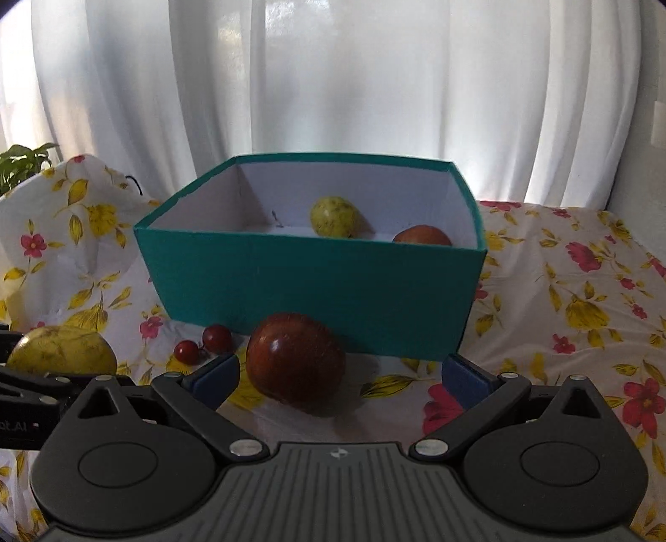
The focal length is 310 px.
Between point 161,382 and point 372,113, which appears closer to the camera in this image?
point 161,382

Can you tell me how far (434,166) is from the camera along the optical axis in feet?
1.150

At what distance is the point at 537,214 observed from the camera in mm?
472

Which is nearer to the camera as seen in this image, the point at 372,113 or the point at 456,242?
the point at 456,242

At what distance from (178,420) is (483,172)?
1.860 feet

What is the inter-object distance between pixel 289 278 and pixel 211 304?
0.293ft

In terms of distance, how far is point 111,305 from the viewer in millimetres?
317

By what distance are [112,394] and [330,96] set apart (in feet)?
1.578

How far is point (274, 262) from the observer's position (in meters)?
0.220

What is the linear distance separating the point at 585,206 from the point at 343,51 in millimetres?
564

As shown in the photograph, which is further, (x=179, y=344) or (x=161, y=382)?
(x=179, y=344)

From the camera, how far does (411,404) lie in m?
0.218

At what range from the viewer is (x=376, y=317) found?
0.232 metres

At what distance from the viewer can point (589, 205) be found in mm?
496

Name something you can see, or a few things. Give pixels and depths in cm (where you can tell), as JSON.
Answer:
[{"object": "dark red apple", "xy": [295, 360], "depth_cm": 19.5}, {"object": "green plant", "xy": [20, 163]}, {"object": "red fruit", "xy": [422, 236]}, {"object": "yellow fruit", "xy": [337, 217], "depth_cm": 36.3}, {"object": "teal box", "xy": [318, 288], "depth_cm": 22.6}, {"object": "floral cloth", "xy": [567, 300], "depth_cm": 29.6}]

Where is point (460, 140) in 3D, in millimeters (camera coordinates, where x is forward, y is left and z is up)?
(465, -212, 219)

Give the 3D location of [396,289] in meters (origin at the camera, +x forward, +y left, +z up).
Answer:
(0.213, -0.043, -0.013)

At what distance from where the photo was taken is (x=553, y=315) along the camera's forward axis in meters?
0.278
